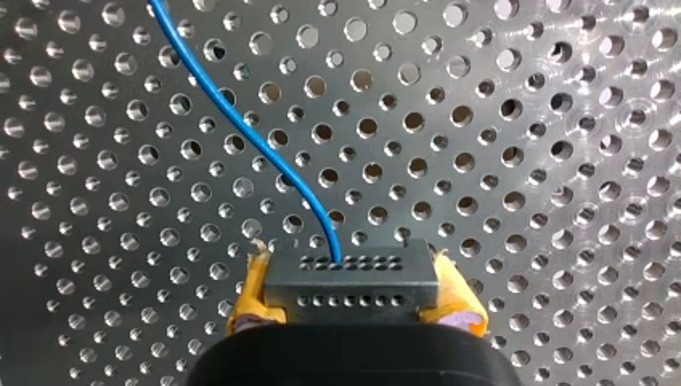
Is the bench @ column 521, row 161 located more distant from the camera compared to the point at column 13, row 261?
no
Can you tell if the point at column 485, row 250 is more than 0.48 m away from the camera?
no
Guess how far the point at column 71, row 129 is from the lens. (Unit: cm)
That's 22.0 cm.
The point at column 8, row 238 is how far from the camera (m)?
0.239 m or so.
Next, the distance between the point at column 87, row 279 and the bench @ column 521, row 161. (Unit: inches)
About 8.4 in.
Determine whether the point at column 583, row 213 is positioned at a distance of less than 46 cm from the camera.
yes
